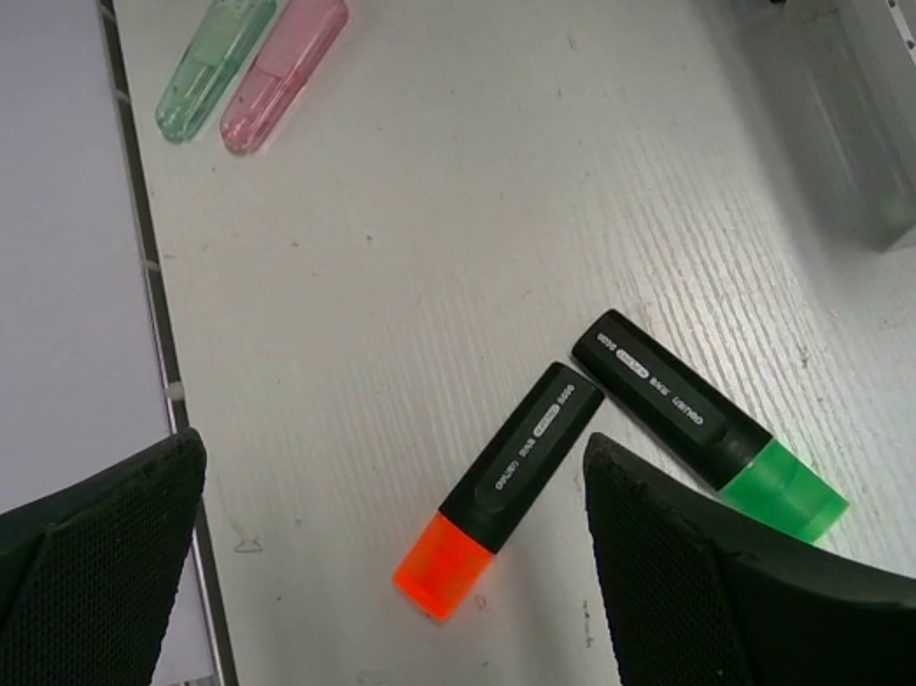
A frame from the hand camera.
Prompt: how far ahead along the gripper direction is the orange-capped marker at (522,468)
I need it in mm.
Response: 51 millimetres

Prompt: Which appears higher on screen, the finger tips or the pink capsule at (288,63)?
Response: the pink capsule at (288,63)

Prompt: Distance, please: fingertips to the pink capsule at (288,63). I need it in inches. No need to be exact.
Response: 9 inches

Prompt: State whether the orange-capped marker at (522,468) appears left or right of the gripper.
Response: right

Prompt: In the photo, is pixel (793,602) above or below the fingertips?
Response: below

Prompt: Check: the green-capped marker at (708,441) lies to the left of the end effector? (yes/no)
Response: no

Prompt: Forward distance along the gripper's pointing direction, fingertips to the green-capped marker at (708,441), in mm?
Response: 51 millimetres

